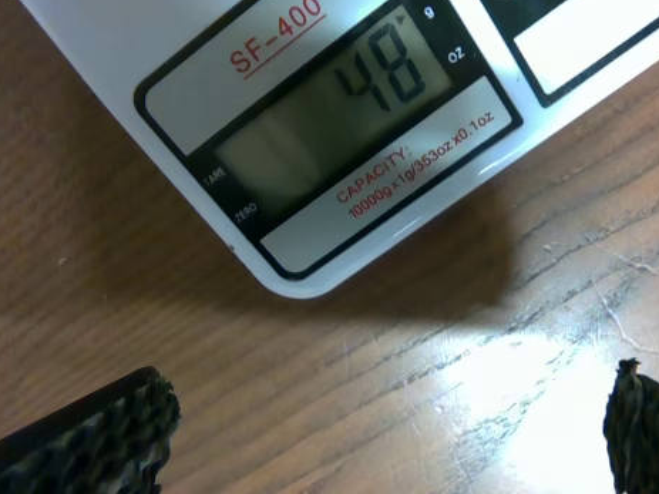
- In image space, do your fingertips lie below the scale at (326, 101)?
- Yes.
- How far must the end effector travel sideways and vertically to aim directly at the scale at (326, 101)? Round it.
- 1 centimeter left, 5 centimeters up.
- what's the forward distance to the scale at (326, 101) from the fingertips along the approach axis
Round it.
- 3 centimeters.
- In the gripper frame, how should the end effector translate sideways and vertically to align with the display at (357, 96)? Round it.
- Move the gripper 1 centimeter left and 6 centimeters up.
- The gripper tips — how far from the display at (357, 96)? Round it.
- 7 centimeters.
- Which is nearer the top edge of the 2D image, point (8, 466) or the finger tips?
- The finger tips are nearer the top of the 2D image than point (8, 466).
